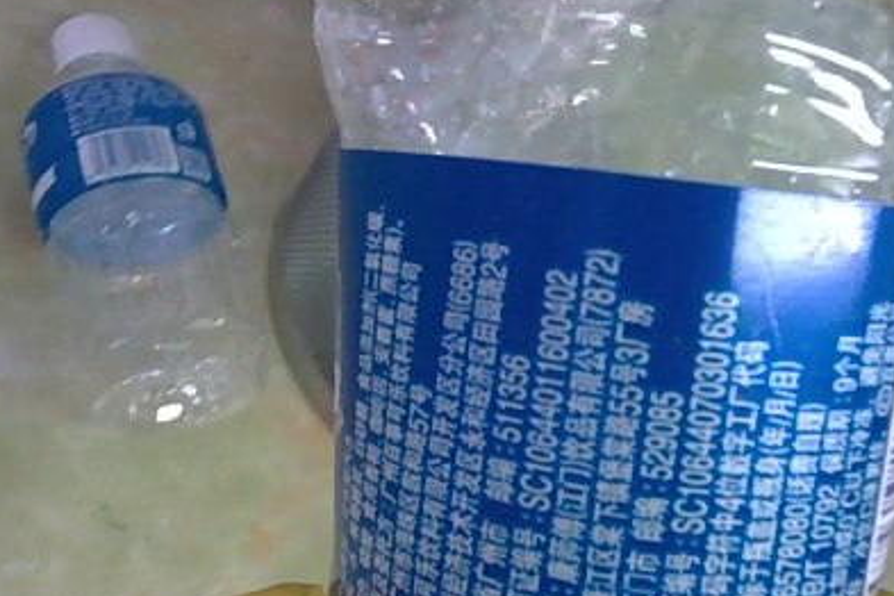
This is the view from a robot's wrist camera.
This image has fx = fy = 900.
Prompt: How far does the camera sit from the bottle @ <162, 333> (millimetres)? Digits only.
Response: 345

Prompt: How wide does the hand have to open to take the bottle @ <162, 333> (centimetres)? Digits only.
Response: 6.2

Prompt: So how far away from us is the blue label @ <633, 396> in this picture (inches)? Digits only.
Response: 2.3

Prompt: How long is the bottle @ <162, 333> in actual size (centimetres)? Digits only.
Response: 16.2

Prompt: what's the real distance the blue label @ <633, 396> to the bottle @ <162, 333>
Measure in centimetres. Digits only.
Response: 32.7

